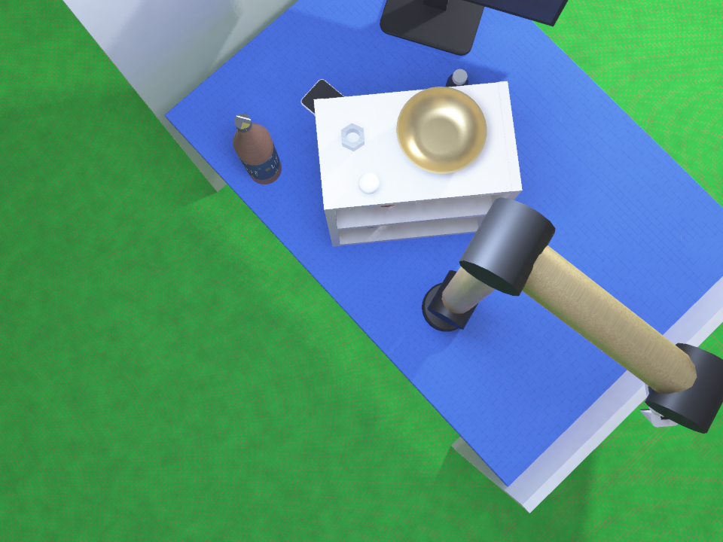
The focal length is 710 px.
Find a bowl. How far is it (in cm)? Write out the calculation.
Location: (441, 130)
Endpoints: (396, 130), (486, 130)
Span in pixels = 486 - 396 = 90 px
Actual span ≈ 15.1 cm
Depth = focal length · actual span / span in pixels = 710 · 15.1 / 90 = 119.1 cm
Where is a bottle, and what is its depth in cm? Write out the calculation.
Location: (256, 150)
Endpoints: (238, 156), (272, 140)
Span in pixels = √((272 - 238)² + (156 - 140)²) = 38 px
Actual span ≈ 7.4 cm
Depth = focal length · actual span / span in pixels = 710 · 7.4 / 38 = 138.3 cm
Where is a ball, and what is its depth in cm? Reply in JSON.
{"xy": [368, 183], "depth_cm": 116.8}
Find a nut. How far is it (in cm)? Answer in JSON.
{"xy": [349, 130], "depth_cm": 120.4}
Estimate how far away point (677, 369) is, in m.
0.866
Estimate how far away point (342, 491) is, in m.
2.353
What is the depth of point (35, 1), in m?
2.595
